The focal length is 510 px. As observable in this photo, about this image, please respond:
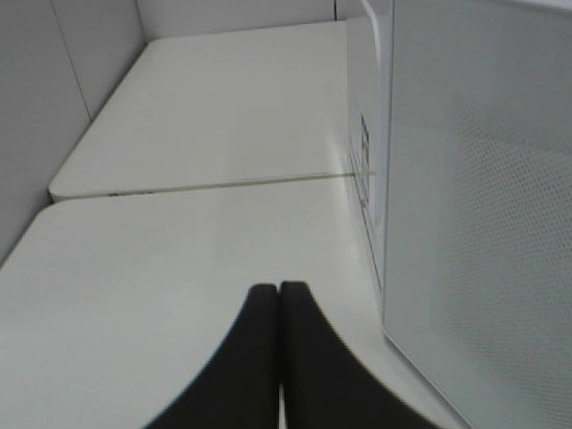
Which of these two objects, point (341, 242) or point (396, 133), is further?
point (341, 242)

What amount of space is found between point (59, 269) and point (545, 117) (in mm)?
428

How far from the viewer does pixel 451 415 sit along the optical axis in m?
0.33

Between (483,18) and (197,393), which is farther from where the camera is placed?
(483,18)

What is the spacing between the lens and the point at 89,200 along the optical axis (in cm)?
57.3

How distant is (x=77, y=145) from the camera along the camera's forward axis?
678 mm

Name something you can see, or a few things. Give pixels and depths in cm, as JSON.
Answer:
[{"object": "door", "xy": [501, 206], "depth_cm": 22.8}]

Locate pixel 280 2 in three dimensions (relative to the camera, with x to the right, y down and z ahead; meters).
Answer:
(-0.010, -0.410, 0.982)

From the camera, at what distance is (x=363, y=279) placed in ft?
1.42

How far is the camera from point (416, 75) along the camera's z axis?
9.73 inches

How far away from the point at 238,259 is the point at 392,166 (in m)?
0.21

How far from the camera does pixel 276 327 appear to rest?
3.83 inches

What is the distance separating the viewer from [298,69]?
826 millimetres

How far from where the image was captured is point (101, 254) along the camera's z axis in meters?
0.49

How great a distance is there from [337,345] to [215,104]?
27.29 inches

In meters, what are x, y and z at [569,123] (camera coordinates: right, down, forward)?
(0.101, -0.033, 0.185)

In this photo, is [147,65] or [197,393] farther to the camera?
[147,65]

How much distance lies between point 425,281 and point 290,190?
0.890 ft
